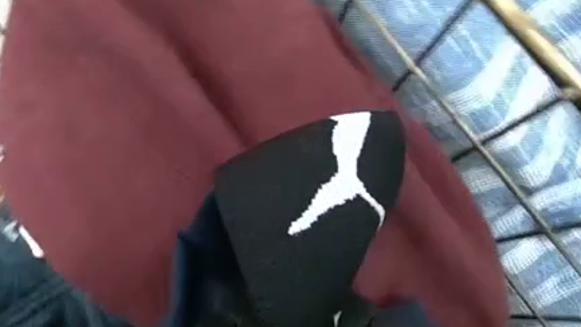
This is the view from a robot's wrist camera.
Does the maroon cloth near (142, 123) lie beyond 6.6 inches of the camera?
No.
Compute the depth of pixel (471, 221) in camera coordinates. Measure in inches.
About 5.1 inches.
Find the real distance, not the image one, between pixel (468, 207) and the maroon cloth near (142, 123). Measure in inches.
About 3.7 inches.
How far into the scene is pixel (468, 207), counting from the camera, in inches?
About 5.1 inches.
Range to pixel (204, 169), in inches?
About 4.1 inches.
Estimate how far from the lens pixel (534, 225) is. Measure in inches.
About 6.1 inches.
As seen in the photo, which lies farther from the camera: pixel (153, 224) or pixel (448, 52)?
Pixel (448, 52).
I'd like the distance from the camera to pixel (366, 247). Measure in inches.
About 3.3 inches.
